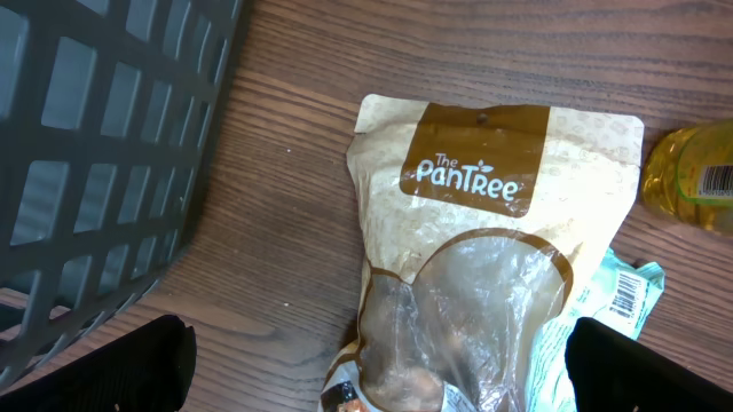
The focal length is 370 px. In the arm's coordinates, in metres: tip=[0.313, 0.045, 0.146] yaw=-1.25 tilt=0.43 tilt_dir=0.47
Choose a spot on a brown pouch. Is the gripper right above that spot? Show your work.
Brown pouch: at (493, 230)
Where the gripper would land: (379, 262)
Offset right in the image ≈ 0.059 m
Offset up in the image ≈ 0.019 m
Image right, in the arm's axes = (cos(yaw), sin(yaw)) = (cos(-1.25), sin(-1.25)) = (0.315, -0.949)
Image up, in the arm's axes = (-sin(yaw), cos(yaw)) = (0.949, 0.315)
Move = offset right × image right + offset up × image up = 0.059 × (0.315, -0.949) + 0.019 × (0.949, 0.315) = (0.037, -0.050) m
Target = tip + move = (0.313, 0.045) + (0.037, -0.050) = (0.350, -0.005) m
Length of the move = √(0.037² + (-0.050)²) = 0.062 m
Lined up (within 0.02 m)? 0.062 ≥ 0.02, so no
